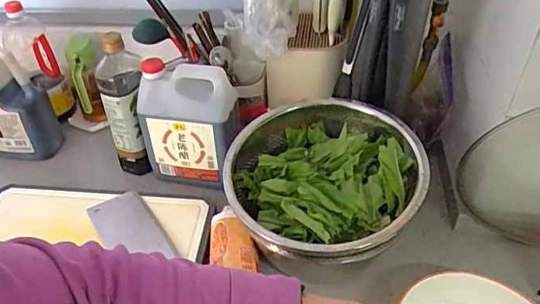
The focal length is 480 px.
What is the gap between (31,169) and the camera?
37.99 inches

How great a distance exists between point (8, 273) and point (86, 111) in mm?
816

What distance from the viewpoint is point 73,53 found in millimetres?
905

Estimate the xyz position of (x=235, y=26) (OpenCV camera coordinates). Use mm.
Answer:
(-65, -233, 896)

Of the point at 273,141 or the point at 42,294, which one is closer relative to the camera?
the point at 42,294

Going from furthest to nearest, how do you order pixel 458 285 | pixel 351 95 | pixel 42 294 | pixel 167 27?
1. pixel 167 27
2. pixel 351 95
3. pixel 458 285
4. pixel 42 294

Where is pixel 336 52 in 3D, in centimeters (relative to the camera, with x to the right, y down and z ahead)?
(10.9, -16.6, 81.6)

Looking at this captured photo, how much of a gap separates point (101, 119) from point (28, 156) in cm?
17.7

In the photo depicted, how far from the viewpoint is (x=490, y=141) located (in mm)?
690

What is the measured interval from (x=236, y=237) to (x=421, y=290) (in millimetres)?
272

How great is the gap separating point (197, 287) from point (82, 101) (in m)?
0.765

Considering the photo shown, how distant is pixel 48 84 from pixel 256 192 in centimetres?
57.5

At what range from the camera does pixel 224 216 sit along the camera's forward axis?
749mm

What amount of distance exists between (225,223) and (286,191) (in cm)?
12.3

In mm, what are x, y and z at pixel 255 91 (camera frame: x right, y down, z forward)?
(-28, -117, 922)

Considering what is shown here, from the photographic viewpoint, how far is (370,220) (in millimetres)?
629

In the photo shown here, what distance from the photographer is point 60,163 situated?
0.974 meters

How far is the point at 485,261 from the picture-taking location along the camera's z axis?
776 mm

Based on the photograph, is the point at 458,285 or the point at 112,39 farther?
the point at 112,39

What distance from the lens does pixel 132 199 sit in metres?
0.826

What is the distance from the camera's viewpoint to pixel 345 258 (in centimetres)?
61.8

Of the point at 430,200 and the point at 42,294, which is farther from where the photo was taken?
the point at 430,200

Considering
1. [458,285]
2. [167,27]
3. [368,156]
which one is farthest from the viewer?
[167,27]
